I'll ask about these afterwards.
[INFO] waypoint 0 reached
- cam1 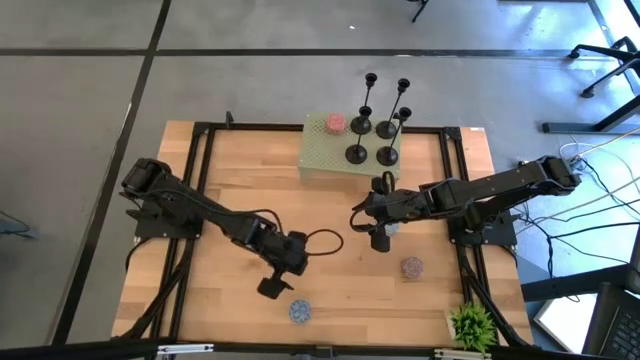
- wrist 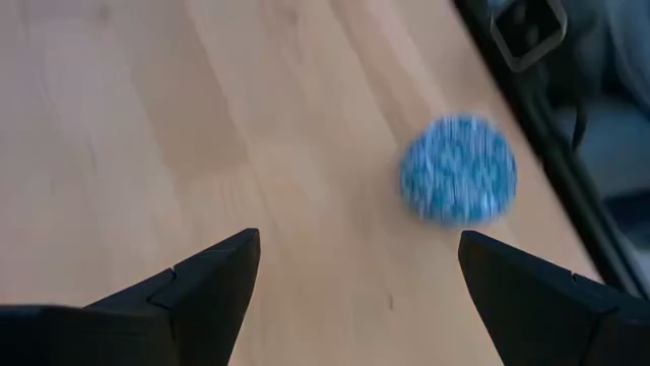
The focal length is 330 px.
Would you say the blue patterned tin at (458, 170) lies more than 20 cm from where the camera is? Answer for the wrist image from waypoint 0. no
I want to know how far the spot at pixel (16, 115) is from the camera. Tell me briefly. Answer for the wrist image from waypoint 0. Maybe 18.6 cm.
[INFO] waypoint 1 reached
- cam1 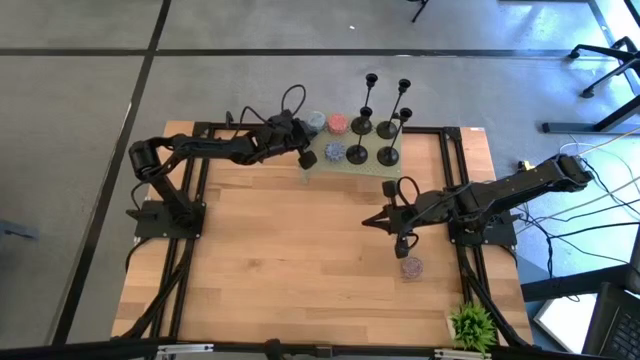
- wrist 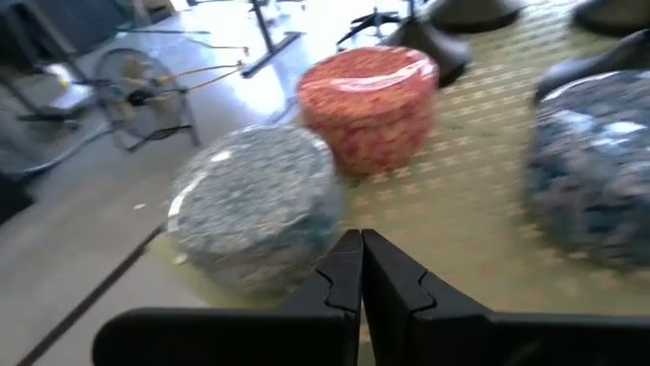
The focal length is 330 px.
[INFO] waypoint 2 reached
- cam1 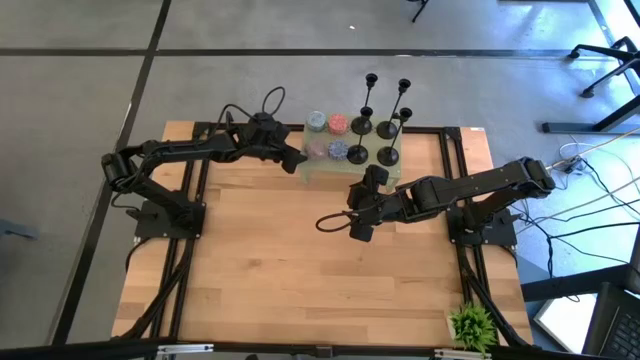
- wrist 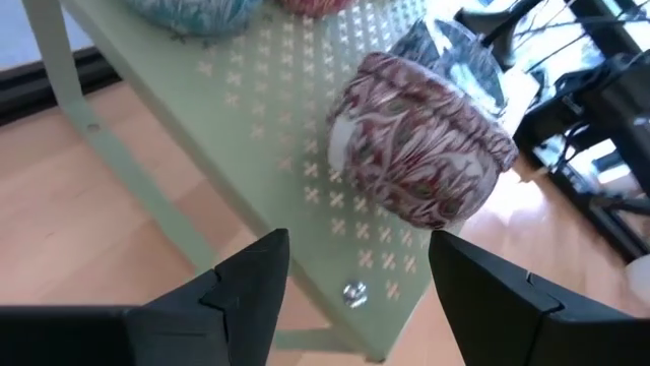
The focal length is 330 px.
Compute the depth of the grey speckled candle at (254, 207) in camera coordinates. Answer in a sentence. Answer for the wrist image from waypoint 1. The depth is 10.4 cm.
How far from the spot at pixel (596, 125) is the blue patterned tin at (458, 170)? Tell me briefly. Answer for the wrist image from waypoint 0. roughly 13.6 cm
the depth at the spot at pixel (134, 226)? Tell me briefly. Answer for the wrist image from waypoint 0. Looks like 18.3 cm.
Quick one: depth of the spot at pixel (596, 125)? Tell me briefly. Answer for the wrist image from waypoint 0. Close to 22.8 cm.
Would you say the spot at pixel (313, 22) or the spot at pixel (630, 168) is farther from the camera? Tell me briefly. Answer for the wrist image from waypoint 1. the spot at pixel (313, 22)
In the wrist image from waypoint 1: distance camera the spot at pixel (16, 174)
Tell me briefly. Roughly 202.1 cm from the viewpoint.
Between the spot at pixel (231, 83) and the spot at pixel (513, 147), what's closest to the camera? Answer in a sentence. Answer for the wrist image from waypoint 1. The closer one is the spot at pixel (513, 147).
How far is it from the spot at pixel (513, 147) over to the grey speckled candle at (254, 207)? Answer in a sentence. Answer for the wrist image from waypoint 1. That's roughly 11.7 cm.
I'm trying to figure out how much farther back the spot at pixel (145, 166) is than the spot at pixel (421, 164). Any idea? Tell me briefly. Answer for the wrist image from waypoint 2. Something like 12.9 cm.
